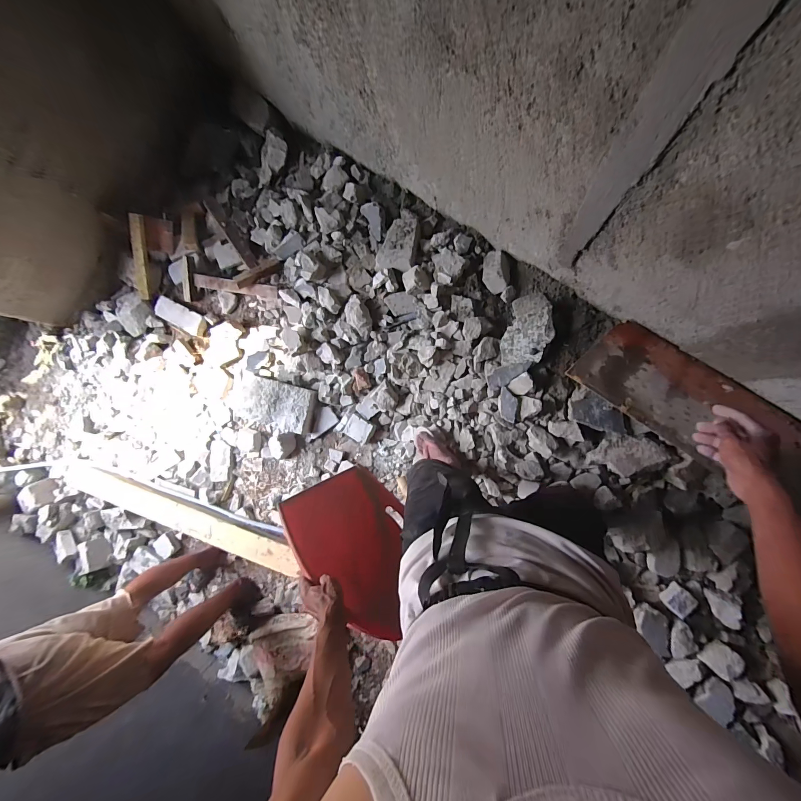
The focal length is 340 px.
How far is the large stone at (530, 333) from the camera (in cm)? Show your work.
Edge pixels: (531, 293), (531, 363)
Actual size ~ 28.0 cm
Apparent size = 363 - 293 = 70 px
Depth = focal length * actual size / apparent size = 340 * 28.0 / 70 = 136.0 cm
